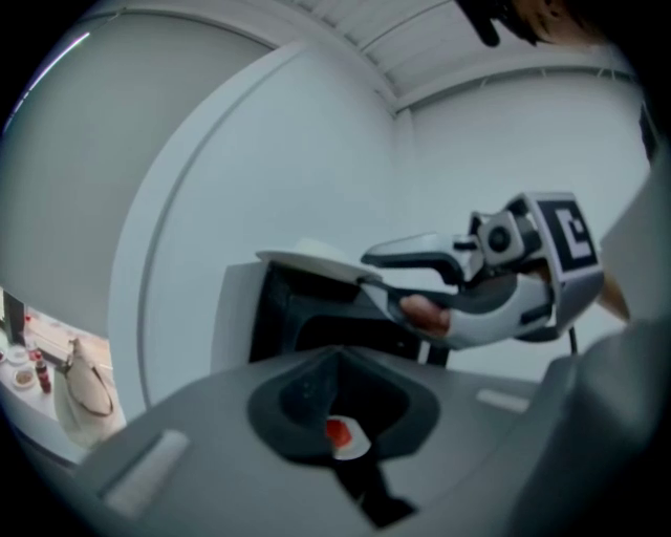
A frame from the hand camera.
What distance separates point (300, 213) from point (446, 215)?
(A) 75 inches
(B) 124 inches
(C) 46 inches
(D) 28 inches
D
What's the distance to point (409, 179) from the camera position?
(A) 34 inches
(B) 21 inches
(C) 13 inches
A
At what distance from the camera does point (446, 215) appear?
(A) 14 inches
(B) 27 inches
B
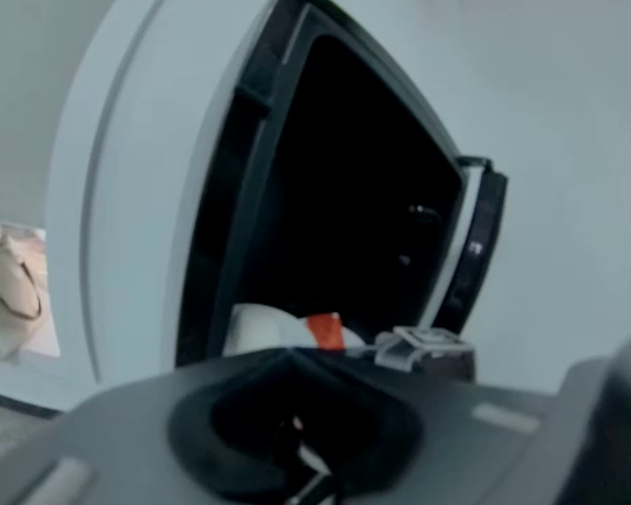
What distance separates point (250, 61) from point (462, 187)?
(A) 14 inches
(B) 8 inches
A
What's the distance to point (229, 111) from the camera position? Roughly is fine.
4 inches
At what distance from the camera does point (462, 187) appear?
(A) 12 inches
(B) 22 inches
A
